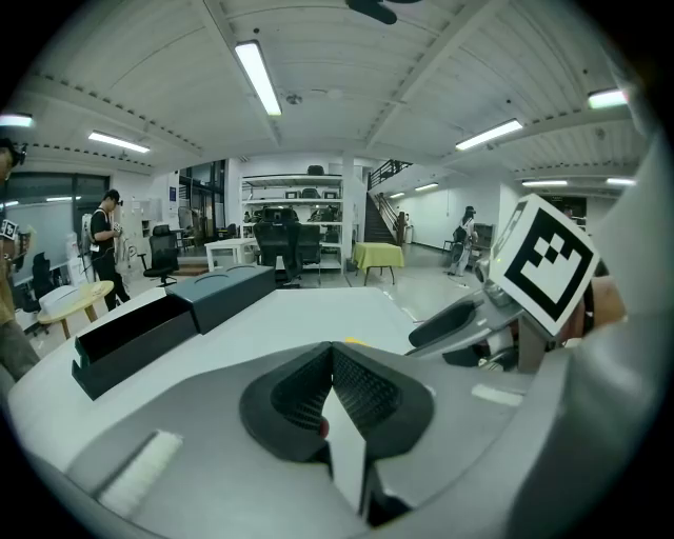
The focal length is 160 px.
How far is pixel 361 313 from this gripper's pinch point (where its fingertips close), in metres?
0.253

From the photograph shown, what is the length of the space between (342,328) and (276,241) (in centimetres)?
153.6

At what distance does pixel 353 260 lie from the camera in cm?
312.9

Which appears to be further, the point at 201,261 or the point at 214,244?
the point at 201,261

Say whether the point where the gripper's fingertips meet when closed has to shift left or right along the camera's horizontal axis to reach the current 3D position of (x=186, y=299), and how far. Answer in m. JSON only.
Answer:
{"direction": "left", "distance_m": 0.272}

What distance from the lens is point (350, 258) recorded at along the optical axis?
338.5 cm

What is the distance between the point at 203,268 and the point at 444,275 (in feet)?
17.829

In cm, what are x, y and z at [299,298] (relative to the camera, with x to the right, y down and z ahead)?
(-8.8, 8.4, 41.0)

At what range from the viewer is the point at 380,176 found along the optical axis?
5.229 m

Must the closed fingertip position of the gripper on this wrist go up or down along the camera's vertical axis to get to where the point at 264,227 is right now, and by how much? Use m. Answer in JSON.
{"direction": "up", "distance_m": 0.457}

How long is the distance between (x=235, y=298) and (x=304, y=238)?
2096 mm

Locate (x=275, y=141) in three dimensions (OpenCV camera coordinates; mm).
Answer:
(-1160, -2535, 2617)

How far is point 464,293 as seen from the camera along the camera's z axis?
237.1 centimetres

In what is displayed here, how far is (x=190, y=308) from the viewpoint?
0.227m

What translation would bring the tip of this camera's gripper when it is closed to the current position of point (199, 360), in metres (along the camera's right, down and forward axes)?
(-0.215, 0.093, 0.072)

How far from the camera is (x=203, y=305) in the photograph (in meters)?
0.239

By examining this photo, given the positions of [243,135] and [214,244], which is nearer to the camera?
[214,244]

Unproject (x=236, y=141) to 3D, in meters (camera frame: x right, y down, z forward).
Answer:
(-2.108, -2.746, 2.616)

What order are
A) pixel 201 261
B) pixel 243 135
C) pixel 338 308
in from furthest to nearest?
pixel 201 261
pixel 243 135
pixel 338 308

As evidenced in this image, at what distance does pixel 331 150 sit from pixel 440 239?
4.661 meters

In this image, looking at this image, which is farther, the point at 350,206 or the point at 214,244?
the point at 350,206

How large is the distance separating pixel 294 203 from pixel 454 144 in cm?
365.0

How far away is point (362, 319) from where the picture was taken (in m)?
0.327

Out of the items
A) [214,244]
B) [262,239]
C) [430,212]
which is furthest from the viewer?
[430,212]

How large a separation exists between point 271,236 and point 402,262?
2093 millimetres

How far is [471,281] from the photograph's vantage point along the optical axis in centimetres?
288.5

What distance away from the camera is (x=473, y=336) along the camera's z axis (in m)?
0.090
